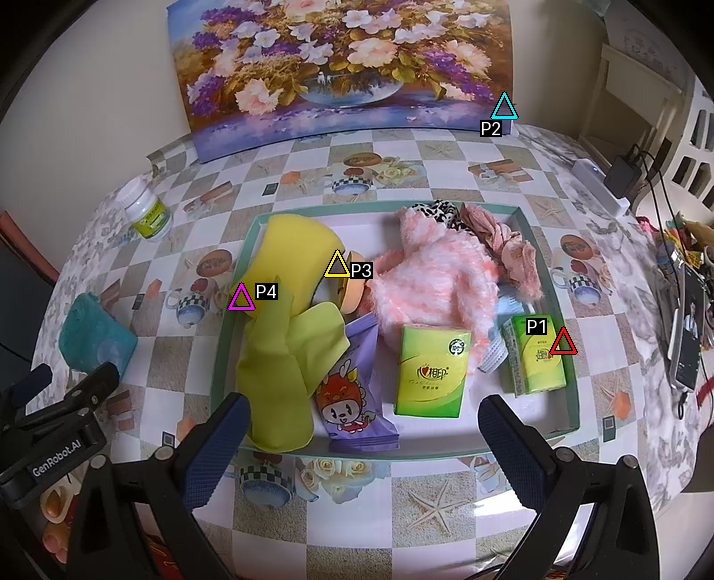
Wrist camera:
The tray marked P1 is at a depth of 7.4 inches.
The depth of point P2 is 12.9 inches.
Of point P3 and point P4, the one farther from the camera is point P3.
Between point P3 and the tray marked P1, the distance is 8.8 inches.
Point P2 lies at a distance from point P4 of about 20.1 inches.
